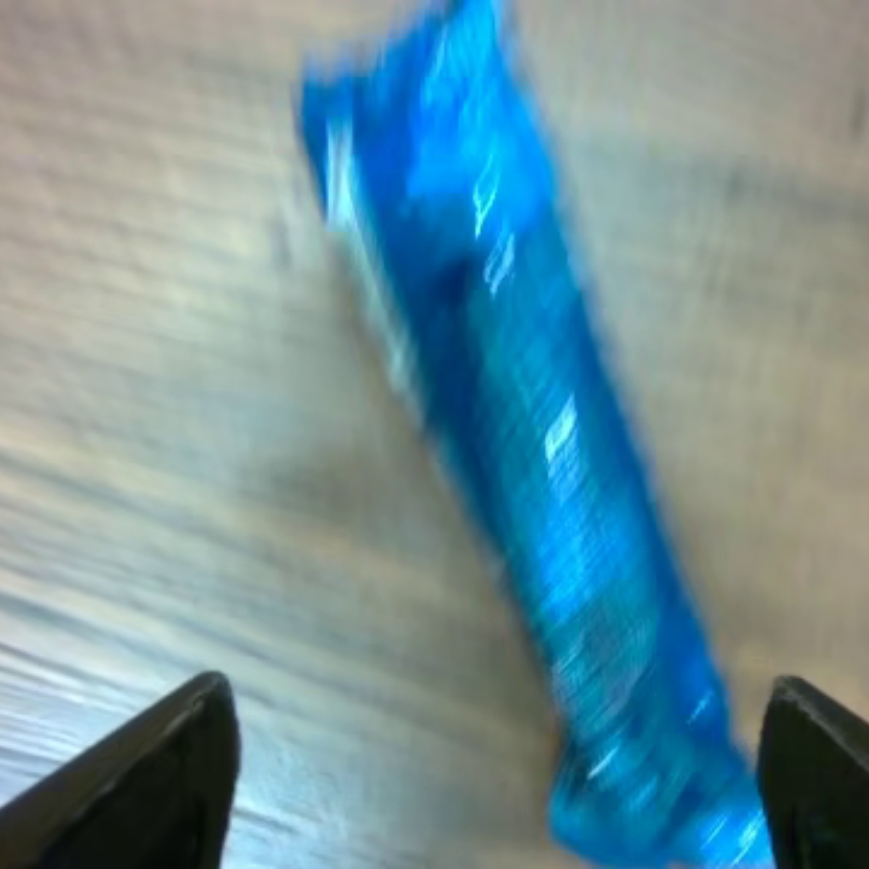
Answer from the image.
With respect to the gripper, is the blue packet located on the left or on the right?
Left.

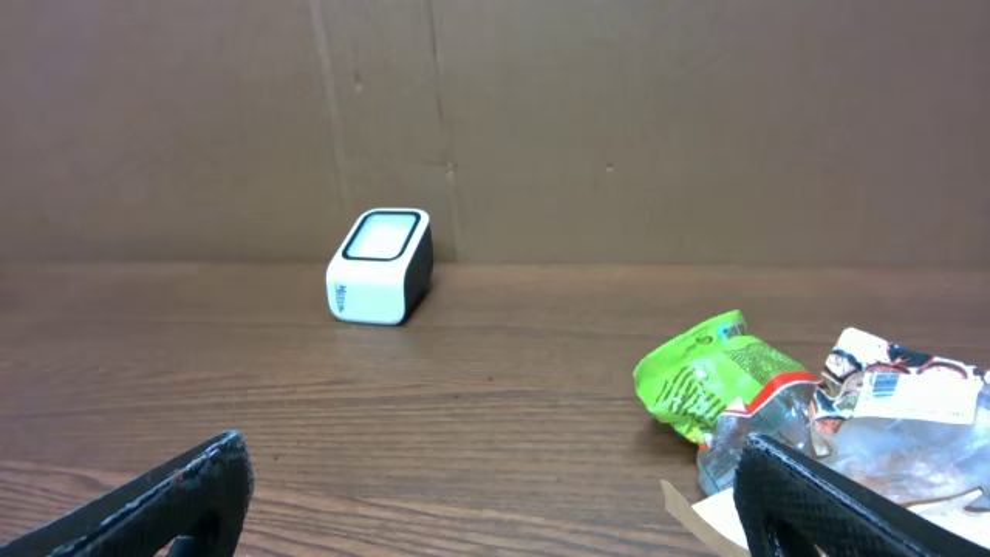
With respect to the gripper, is the green packet located on the left or on the right?
Right.

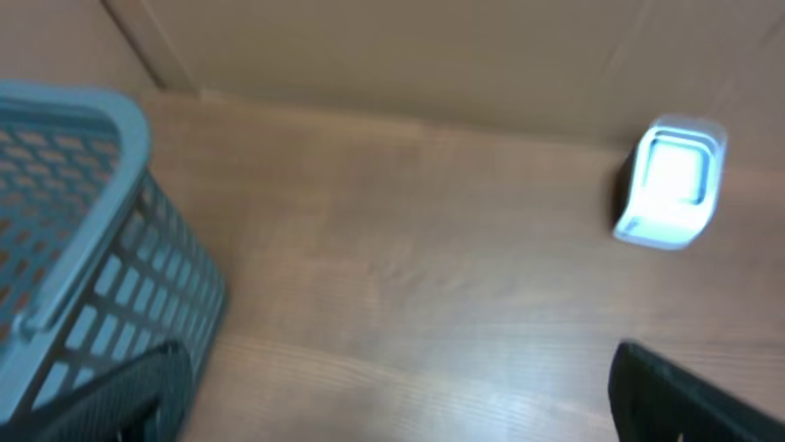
With respect to the gripper, is the basket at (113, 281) located on the left or on the right?
Left.

